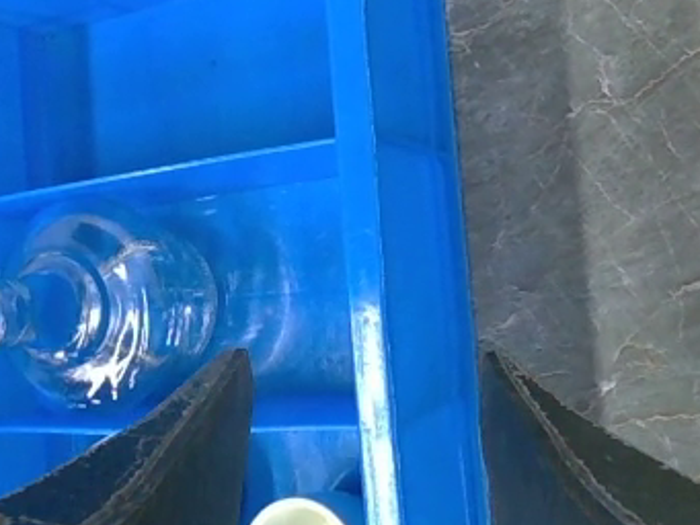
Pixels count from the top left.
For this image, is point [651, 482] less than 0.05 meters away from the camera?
no
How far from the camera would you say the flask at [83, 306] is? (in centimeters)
approximately 26.9 centimeters
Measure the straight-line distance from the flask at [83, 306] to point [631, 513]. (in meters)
approximately 0.226 meters
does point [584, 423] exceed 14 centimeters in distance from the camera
no
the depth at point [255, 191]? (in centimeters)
approximately 31.1 centimeters
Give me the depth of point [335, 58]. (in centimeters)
approximately 20.5 centimeters
